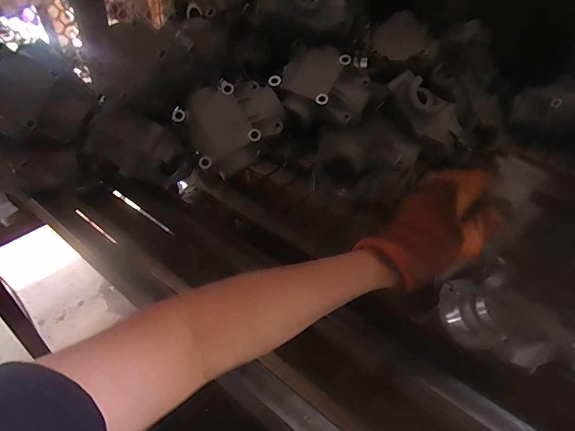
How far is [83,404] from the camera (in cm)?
19.8

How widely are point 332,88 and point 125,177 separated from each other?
32.9cm

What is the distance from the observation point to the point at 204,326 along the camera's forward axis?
0.997ft

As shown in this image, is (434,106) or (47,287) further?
(47,287)

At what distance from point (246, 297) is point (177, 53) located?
425 mm

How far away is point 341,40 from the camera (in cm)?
64.6

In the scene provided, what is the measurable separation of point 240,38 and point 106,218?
1.257 ft

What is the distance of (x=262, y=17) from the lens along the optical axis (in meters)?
0.667

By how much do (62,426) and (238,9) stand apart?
2.532 feet

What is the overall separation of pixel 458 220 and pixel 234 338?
0.725 feet

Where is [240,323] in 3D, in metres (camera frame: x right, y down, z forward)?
(-0.038, 0.088, 0.313)

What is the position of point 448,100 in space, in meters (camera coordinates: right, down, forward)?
(0.268, -0.193, 0.647)

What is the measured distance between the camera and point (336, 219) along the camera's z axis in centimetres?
55.3

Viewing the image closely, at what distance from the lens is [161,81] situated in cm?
56.4

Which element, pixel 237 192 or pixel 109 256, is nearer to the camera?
pixel 237 192

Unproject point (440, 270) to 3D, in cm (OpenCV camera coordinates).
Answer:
(13.9, 5.0, 35.0)

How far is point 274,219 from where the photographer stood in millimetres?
588

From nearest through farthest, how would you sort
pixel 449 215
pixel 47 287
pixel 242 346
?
pixel 242 346, pixel 449 215, pixel 47 287

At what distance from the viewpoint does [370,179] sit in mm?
563

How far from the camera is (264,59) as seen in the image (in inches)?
26.92

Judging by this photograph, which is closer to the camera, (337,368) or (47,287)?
(337,368)

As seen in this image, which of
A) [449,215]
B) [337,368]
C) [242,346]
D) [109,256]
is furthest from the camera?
[109,256]

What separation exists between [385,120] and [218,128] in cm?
25.7
